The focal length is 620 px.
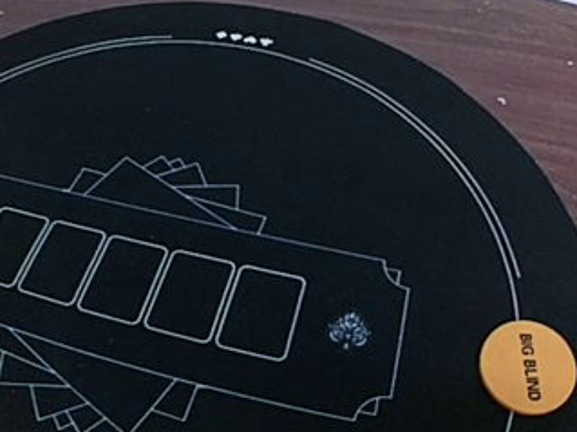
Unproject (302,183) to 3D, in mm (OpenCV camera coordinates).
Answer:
(8, -18, 336)

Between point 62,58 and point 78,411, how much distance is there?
0.832ft

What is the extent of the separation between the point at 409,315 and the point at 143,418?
132 millimetres

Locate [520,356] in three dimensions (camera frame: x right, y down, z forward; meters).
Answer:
(0.107, 0.067, 0.268)

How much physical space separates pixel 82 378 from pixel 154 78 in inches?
8.10

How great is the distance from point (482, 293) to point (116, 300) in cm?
17.9

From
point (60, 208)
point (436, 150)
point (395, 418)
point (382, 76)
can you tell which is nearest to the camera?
point (395, 418)

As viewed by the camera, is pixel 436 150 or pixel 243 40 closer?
pixel 436 150

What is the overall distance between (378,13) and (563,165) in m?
0.186

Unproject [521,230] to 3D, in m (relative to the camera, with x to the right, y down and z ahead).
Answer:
(0.127, 0.008, 0.318)

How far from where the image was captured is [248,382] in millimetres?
265

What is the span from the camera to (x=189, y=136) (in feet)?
1.170

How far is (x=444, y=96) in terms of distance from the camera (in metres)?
0.385

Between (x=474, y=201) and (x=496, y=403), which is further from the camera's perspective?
(x=474, y=201)

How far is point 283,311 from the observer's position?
28.7 centimetres

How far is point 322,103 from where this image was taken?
1.237ft

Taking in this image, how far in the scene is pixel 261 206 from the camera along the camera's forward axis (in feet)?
1.066

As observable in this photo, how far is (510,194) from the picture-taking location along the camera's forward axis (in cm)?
33.4

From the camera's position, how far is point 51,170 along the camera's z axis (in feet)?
1.107

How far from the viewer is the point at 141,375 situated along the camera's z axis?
0.264 metres

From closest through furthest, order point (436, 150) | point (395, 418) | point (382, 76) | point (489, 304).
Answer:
point (395, 418) < point (489, 304) < point (436, 150) < point (382, 76)

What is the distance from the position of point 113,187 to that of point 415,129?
0.593ft
